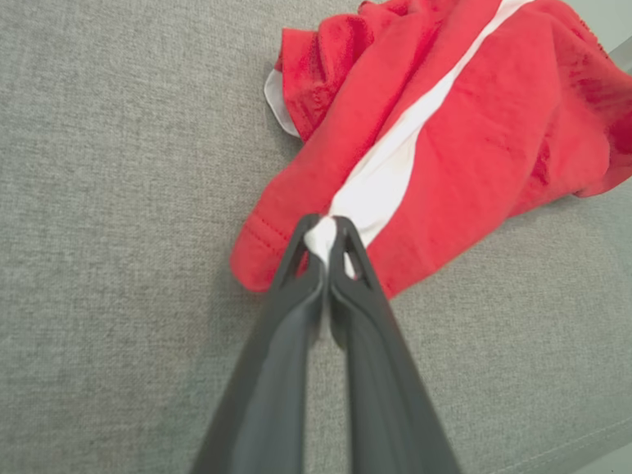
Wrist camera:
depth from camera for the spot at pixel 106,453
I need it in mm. ~106 mm
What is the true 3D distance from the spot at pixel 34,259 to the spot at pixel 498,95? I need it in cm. ~17.6 cm
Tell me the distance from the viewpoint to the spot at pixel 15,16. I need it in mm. ~123 mm
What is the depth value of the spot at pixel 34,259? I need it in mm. ~107 mm
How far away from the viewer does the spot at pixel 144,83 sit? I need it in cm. ~13.9 cm
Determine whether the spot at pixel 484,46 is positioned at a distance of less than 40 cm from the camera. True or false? True
